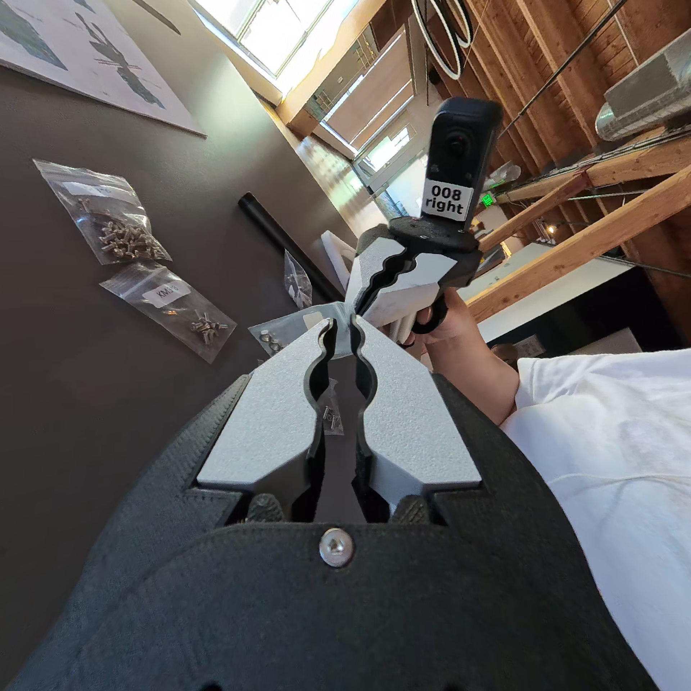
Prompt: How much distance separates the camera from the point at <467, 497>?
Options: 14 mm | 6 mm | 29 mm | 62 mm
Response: 62 mm

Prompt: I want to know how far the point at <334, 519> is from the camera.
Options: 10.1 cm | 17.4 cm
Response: 17.4 cm

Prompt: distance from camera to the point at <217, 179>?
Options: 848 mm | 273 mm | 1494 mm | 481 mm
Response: 273 mm

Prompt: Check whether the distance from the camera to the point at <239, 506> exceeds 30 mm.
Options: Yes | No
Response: Yes

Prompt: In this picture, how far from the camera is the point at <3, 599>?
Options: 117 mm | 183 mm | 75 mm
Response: 75 mm

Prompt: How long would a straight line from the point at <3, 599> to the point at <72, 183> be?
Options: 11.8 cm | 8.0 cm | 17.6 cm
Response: 17.6 cm

